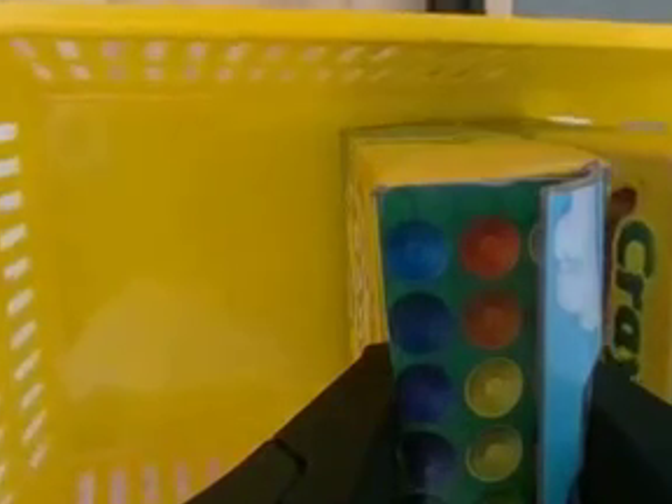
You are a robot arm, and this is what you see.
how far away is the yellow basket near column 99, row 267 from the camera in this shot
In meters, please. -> 0.182
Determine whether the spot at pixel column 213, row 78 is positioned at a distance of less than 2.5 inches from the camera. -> No.
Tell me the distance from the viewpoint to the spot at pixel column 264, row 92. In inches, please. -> 6.9
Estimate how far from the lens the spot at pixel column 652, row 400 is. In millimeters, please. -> 82
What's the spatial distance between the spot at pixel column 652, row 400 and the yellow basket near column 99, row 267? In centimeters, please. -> 13.6
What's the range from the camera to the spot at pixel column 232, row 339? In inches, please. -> 7.7
